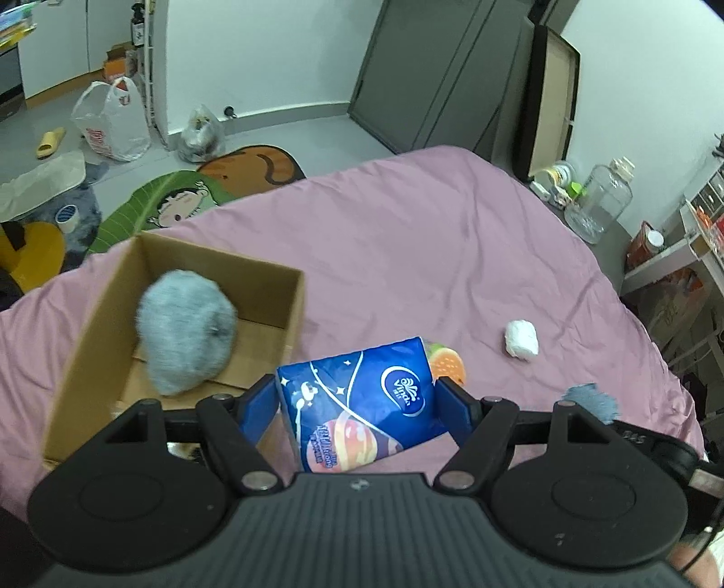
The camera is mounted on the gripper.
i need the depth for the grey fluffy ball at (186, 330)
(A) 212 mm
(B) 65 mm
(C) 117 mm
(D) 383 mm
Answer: (A)
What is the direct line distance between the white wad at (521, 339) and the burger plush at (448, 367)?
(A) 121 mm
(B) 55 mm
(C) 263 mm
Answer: (A)
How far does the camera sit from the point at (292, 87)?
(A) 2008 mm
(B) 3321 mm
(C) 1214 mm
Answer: (C)
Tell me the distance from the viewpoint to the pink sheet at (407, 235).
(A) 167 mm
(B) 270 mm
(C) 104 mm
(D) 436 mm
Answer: (D)
